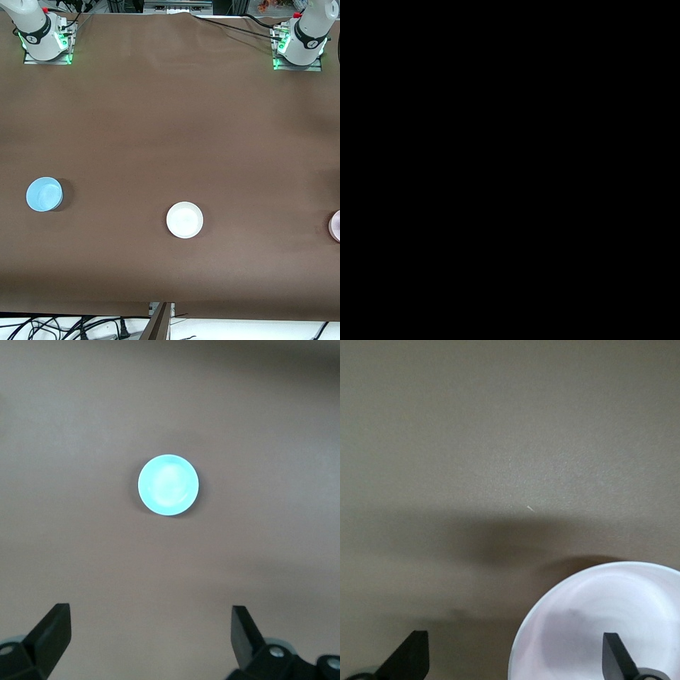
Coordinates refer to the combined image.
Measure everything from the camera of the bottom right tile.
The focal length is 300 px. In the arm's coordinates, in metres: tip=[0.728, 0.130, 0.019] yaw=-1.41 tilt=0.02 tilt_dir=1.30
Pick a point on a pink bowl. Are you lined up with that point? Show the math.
Pink bowl: at (670, 623)
Where the gripper would land: (518, 630)
Offset right in the image ≈ 0.096 m
Offset up in the image ≈ -0.003 m
Image right, in the arm's axes = (cos(yaw), sin(yaw)) = (cos(-1.41), sin(-1.41)) = (0.160, -0.987)
Image up, in the arm's axes = (-sin(yaw), cos(yaw)) = (0.987, 0.160)
Move = offset right × image right + offset up × image up = 0.096 × (0.160, -0.987) + (-0.003) × (0.987, 0.160) = (0.012, -0.095) m
New position = tip + move = (0.728, 0.130) + (0.012, -0.095) = (0.740, 0.035) m
Distance to move = √(0.012² + (-0.095)²) = 0.096 m
Lined up (within 0.02 m)? 0.096 ≥ 0.02, so no
